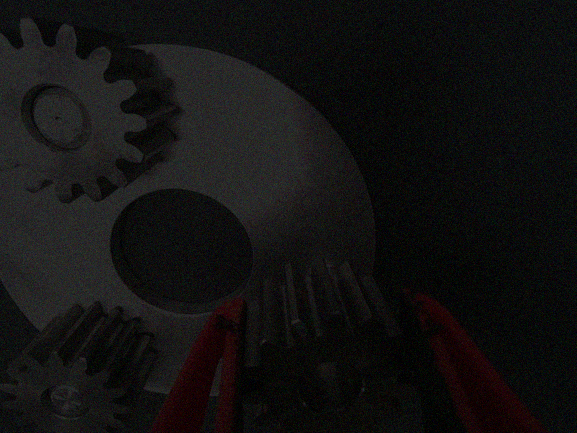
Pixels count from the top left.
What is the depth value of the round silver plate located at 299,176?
approx. 0.117 m
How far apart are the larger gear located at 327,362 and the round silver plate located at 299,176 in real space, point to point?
approx. 0.058 m
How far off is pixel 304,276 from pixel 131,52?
approx. 0.074 m
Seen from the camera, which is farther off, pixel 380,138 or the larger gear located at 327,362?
pixel 380,138
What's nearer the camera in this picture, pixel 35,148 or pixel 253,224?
pixel 35,148
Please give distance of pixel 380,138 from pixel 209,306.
approx. 0.090 m
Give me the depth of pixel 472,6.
approx. 0.105 m
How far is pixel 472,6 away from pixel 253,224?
approx. 0.098 m
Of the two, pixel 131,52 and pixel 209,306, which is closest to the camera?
pixel 131,52
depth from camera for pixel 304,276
approx. 0.101 m
